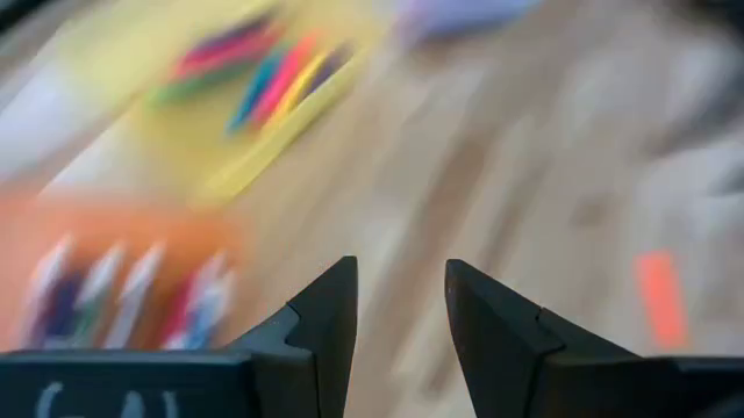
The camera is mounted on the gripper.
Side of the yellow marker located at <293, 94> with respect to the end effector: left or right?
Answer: left
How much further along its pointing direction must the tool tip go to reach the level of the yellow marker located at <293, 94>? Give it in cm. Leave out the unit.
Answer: 22
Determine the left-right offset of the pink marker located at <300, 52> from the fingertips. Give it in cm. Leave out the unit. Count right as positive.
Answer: -7
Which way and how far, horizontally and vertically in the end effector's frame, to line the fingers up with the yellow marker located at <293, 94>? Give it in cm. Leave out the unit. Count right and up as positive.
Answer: [-8, 4]
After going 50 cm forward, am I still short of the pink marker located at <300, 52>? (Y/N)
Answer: N
